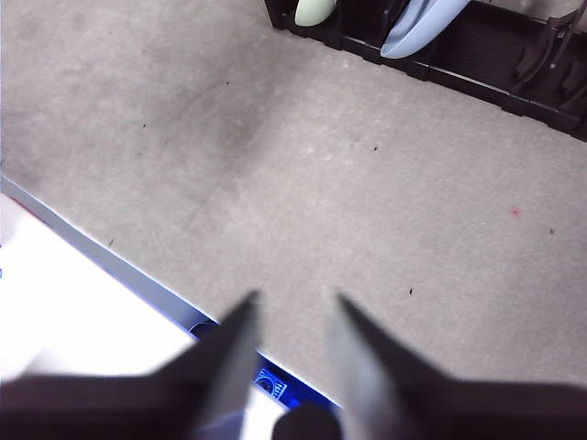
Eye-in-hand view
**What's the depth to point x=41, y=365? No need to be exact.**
About 46 cm.

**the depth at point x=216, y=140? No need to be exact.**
About 51 cm.

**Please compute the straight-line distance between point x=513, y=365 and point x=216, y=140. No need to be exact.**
About 40 cm.

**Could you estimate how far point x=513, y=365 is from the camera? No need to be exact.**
About 38 cm.

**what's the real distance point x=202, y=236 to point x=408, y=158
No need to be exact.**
About 25 cm.

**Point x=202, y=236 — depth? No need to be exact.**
About 47 cm.

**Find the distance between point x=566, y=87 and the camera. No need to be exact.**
About 44 cm.

